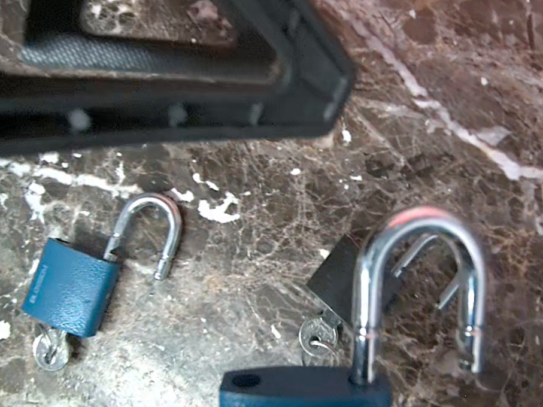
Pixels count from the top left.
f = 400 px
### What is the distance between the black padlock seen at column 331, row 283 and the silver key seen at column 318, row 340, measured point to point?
The silver key seen at column 318, row 340 lies at a distance from the black padlock seen at column 331, row 283 of about 2.5 cm.

